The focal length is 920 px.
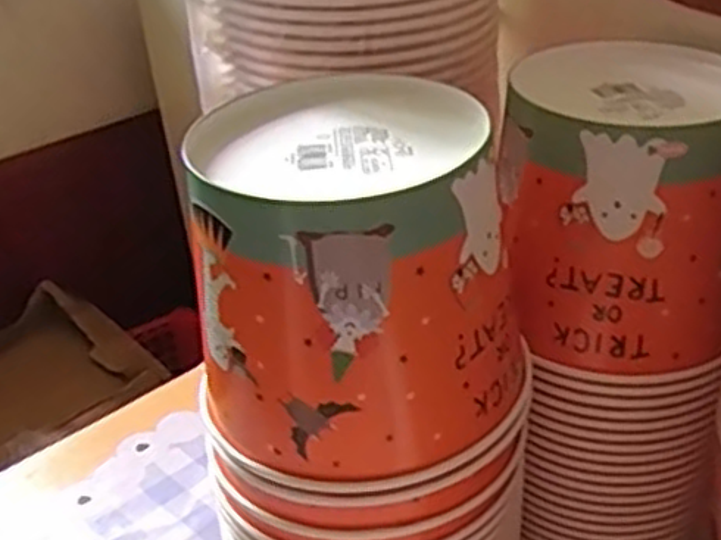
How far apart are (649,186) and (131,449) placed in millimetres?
424

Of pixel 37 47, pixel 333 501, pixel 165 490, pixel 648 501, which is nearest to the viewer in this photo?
pixel 333 501

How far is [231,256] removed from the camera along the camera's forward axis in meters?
0.381

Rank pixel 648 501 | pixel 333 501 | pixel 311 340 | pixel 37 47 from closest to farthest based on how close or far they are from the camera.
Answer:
pixel 311 340 → pixel 333 501 → pixel 648 501 → pixel 37 47

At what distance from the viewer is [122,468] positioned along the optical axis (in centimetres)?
66.0

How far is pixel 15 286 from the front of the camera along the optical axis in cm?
116.5

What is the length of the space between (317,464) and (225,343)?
0.217ft

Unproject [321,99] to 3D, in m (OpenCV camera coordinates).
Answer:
(-0.018, -0.082, 0.450)

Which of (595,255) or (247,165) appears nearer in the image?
(247,165)

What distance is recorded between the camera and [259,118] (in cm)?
44.1

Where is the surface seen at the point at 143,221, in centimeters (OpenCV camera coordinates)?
(-27.4, -6.1, 121.0)

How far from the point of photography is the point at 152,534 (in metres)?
0.602

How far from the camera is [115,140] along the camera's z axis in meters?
1.134

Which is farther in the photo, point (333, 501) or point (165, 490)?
point (165, 490)

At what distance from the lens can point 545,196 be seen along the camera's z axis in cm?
46.0

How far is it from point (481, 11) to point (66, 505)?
0.417 metres

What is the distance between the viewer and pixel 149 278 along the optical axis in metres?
1.261

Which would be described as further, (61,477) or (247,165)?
(61,477)

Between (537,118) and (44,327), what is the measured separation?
2.665 ft

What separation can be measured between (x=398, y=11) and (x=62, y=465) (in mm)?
392

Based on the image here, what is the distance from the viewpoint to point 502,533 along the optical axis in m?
0.505

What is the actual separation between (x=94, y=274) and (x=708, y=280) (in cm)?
91.3

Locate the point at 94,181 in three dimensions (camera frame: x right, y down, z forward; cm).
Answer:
(-31.4, -10.4, 114.0)
